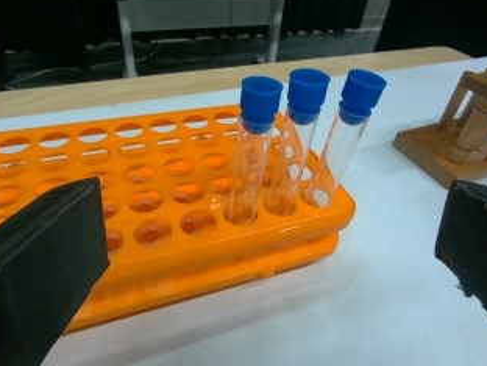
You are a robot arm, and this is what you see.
Prompt: With zero at the image's left edge, would a horizontal ruler reading at the blue screw cap at [259, 88] exceed one at the test tube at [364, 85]? Format: JSON
Response: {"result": "no"}

Prompt: Someone meant to say 'the left one' of the test tube and the blue screw cap at [259, 88], as the camera sees them, but said 'the right one' by mistake. Which did they intend, the test tube or the blue screw cap at [259, 88]? Format: JSON
Response: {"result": "the blue screw cap"}

